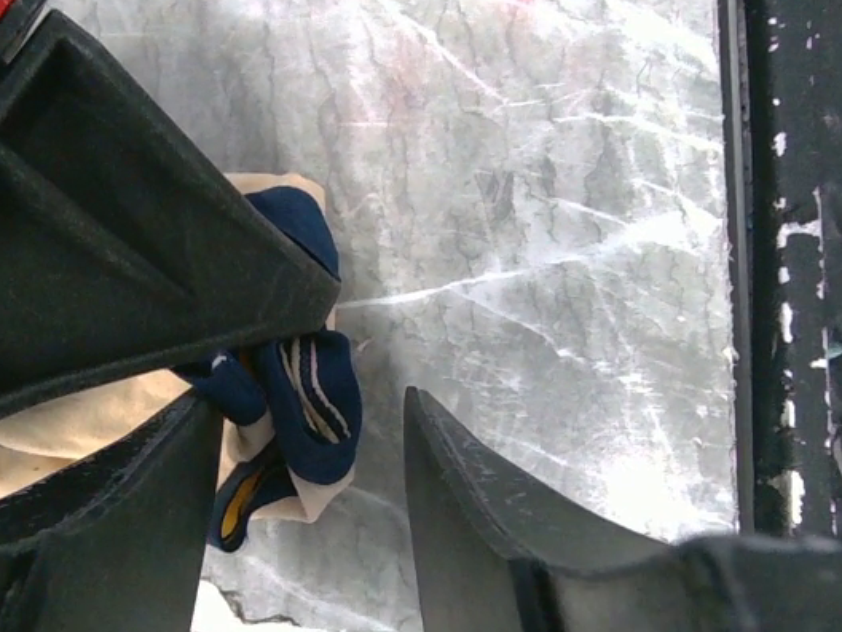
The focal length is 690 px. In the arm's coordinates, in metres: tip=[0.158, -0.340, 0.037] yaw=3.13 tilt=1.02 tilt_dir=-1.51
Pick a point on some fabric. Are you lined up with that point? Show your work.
Fabric: pixel (283, 388)
Spot straight below the gripper: (312, 402)
Error right in the picture ≈ -0.006 m
Error up in the picture ≈ 0.003 m
Picture right, in the arm's axes = (cos(yaw), sin(yaw)) = (cos(3.13), sin(3.13)) = (-1.000, 0.012)
Picture up, in the arm's axes = (-sin(yaw), cos(yaw)) = (-0.012, -1.000)
Move = error right * picture right + error up * picture up = -0.006 * (-1.000, 0.012) + 0.003 * (-0.012, -1.000) = (0.006, -0.003) m
Target = tip + move = (0.158, -0.340) + (0.006, -0.003) = (0.164, -0.343) m
Distance to move = sqrt(0.006^2 + (-0.003)^2) = 0.007 m
Lined up (within 0.02 m)? 0.007 < 0.02, so yes
